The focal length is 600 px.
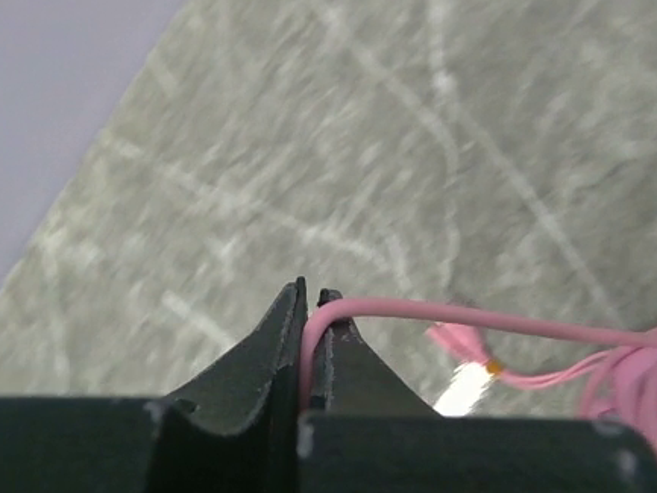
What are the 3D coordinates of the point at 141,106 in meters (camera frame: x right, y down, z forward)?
(-0.176, -0.132, 0.561)

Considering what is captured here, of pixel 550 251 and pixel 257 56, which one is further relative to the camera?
pixel 257 56

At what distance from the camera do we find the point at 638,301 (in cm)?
37.3

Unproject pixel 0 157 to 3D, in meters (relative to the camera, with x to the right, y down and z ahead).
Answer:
(-0.287, -0.078, 0.521)

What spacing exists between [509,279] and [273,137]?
22.4 centimetres

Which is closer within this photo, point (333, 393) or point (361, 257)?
point (333, 393)

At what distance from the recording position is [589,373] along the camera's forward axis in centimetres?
37.7

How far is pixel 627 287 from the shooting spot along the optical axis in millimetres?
376

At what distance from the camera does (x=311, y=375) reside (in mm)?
93

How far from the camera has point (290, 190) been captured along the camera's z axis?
1.587 ft

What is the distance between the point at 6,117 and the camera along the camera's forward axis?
50.2 cm

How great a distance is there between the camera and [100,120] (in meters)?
0.575

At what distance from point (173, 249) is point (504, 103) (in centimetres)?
29.8

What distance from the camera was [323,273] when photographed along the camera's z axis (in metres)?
0.461

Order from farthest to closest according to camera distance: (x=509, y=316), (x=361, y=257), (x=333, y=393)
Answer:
(x=361, y=257)
(x=509, y=316)
(x=333, y=393)

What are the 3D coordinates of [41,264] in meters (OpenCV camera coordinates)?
(-0.278, 0.018, 0.579)

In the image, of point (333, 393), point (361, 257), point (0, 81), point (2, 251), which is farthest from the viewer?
point (2, 251)

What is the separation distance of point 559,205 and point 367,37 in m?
0.204

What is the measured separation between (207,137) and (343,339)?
44.7cm

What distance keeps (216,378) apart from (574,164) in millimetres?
370

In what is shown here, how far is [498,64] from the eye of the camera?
0.431 metres

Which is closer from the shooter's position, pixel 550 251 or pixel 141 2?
pixel 550 251

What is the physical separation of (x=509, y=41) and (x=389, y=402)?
1.349 feet
